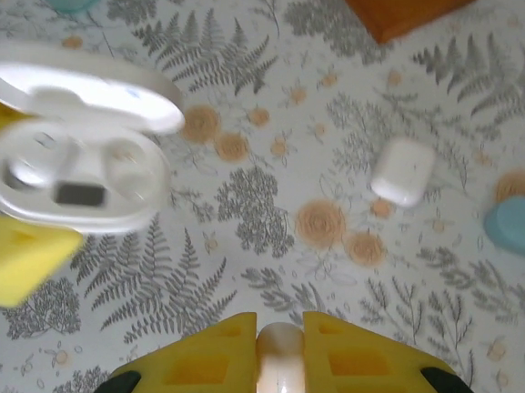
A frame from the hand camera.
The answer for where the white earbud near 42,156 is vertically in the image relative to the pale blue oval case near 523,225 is up.
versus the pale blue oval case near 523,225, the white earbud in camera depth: closer
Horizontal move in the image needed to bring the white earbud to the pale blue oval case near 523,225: right.
